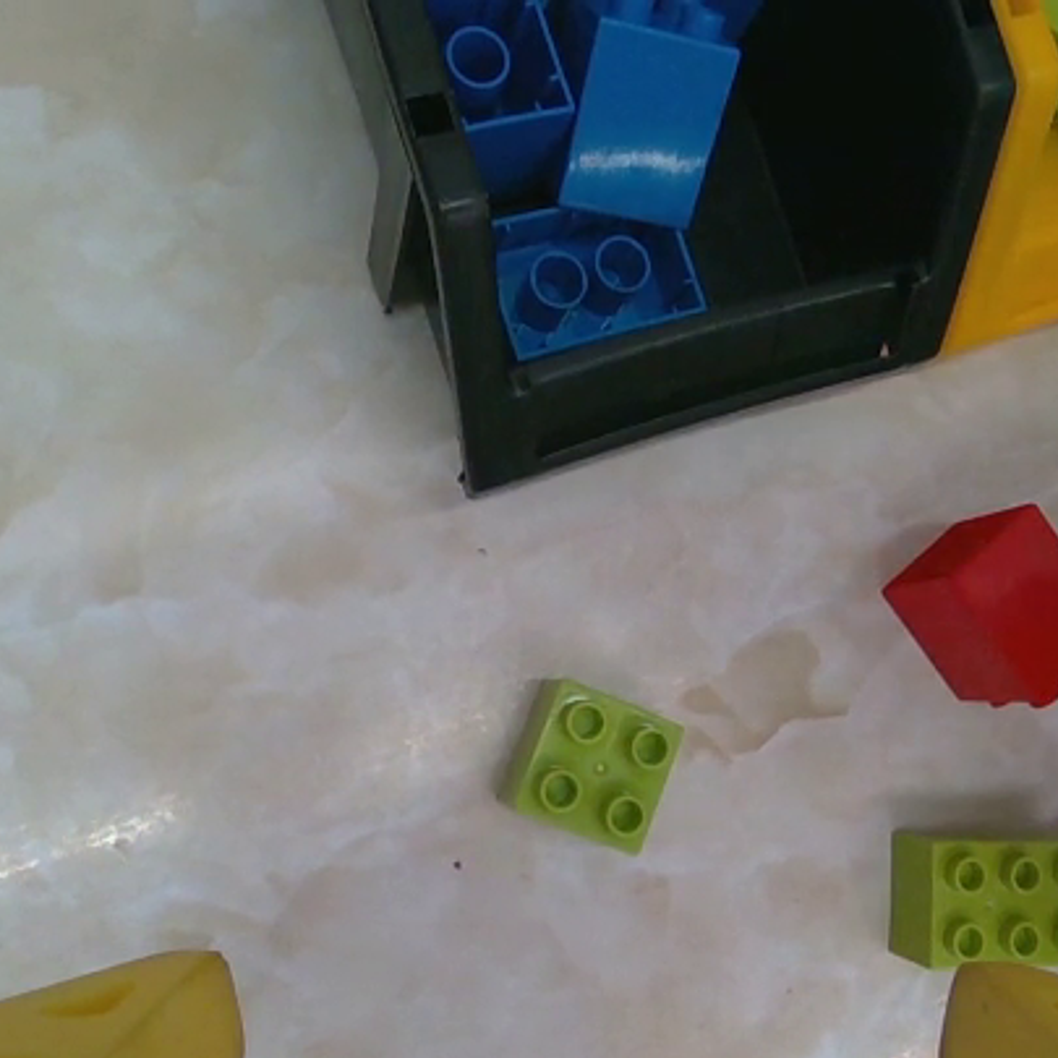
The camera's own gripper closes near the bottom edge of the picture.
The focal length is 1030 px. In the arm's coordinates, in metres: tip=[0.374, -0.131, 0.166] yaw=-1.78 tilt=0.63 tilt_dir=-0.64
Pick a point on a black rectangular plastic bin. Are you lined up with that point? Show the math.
Black rectangular plastic bin: pixel (852, 163)
Going straight down, the gripper lands at: (401, 849)
Error right in the image ~ 0.095 m
Error up in the image ~ 0.158 m
Image right, in the arm's axes = (cos(yaw), sin(yaw)) = (cos(-1.78), sin(-1.78)) = (-0.208, -0.978)
Image up, in the arm's axes = (-sin(yaw), cos(yaw)) = (0.978, -0.208)
Move = error right * image right + error up * image up = 0.095 * (-0.208, -0.978) + 0.158 * (0.978, -0.208) = (0.135, -0.126) m
Target = tip + move = (0.374, -0.131) + (0.135, -0.126) = (0.509, -0.257) m
Distance to move = sqrt(0.135**2 + (-0.126)**2) = 0.185 m
Lined up (within 0.02 m)? 0.185 >= 0.02, so no
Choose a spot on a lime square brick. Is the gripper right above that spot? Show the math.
Lime square brick: pixel (591, 764)
Going straight down, the gripper lands at: (401, 849)
Error right in the image ~ 0.040 m
Error up in the image ~ 0.020 m
Image right, in the arm's axes = (cos(yaw), sin(yaw)) = (cos(-1.78), sin(-1.78)) = (-0.208, -0.978)
Image up, in the arm's axes = (-sin(yaw), cos(yaw)) = (0.978, -0.208)
Move = error right * image right + error up * image up = 0.040 * (-0.208, -0.978) + 0.020 * (0.978, -0.208) = (0.011, -0.043) m
Target = tip + move = (0.374, -0.131) + (0.011, -0.043) = (0.385, -0.174) m
Distance to move = sqrt(0.011**2 + (-0.043)**2) = 0.044 m
Lined up (within 0.02 m)? 0.044 >= 0.02, so no
